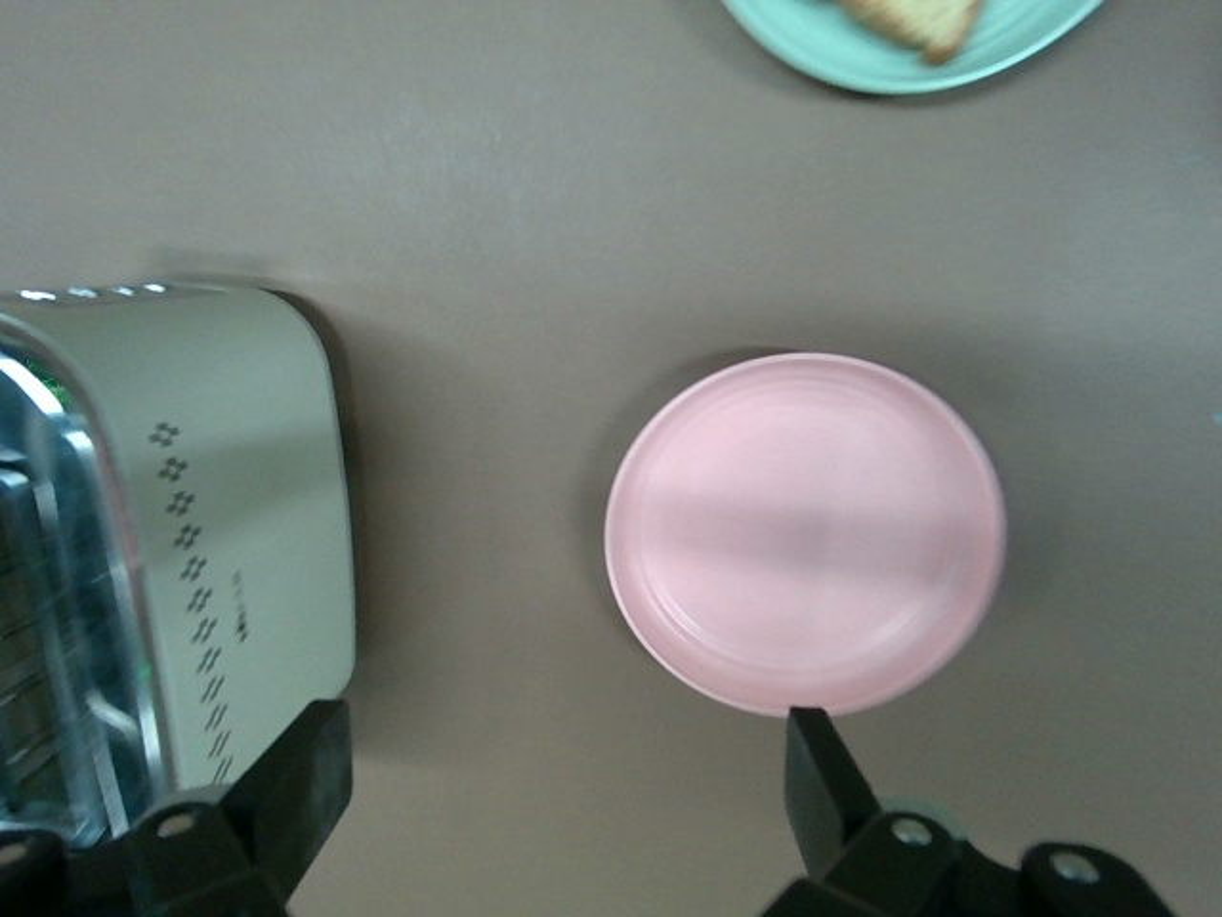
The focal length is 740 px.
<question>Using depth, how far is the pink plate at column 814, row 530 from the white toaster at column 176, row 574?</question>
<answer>29.6 cm</answer>
